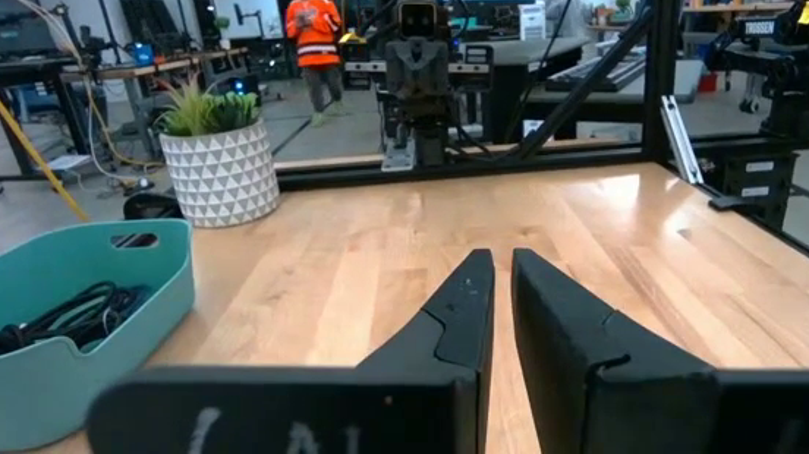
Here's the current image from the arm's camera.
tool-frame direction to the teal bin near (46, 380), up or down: down
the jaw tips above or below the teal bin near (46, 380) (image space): above
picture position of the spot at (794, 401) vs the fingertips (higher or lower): lower
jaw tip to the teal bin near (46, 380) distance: 32.0 centimetres
